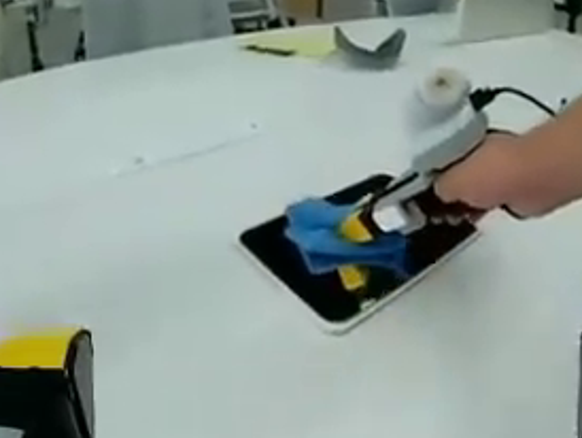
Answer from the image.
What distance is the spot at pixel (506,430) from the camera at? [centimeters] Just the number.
29.0

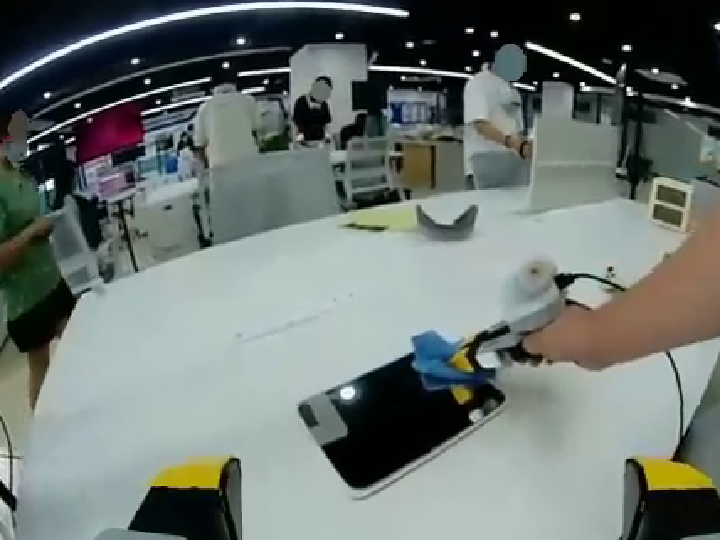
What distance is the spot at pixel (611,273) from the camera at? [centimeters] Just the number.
63.6

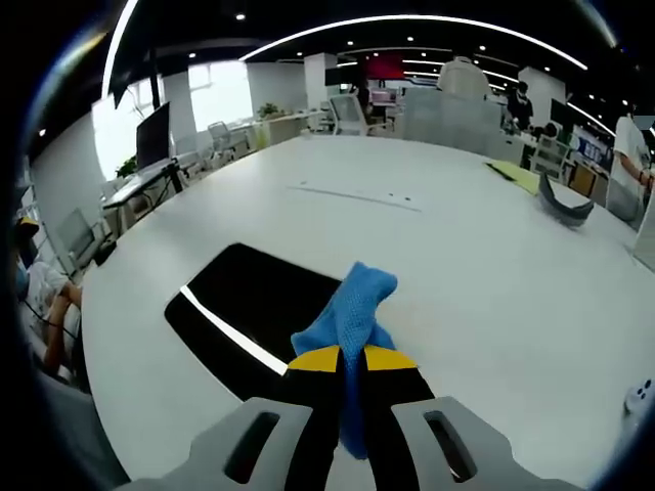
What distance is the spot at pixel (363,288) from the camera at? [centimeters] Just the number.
12.7

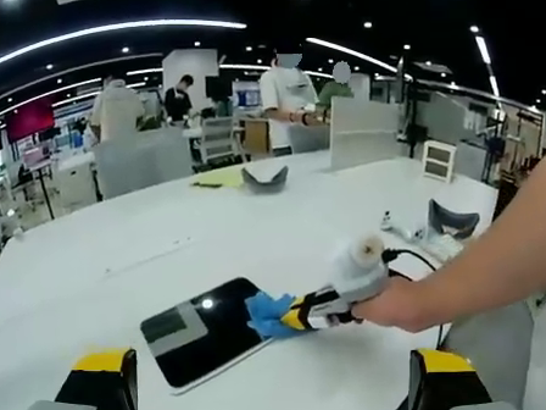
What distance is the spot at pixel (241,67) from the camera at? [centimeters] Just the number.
566.5

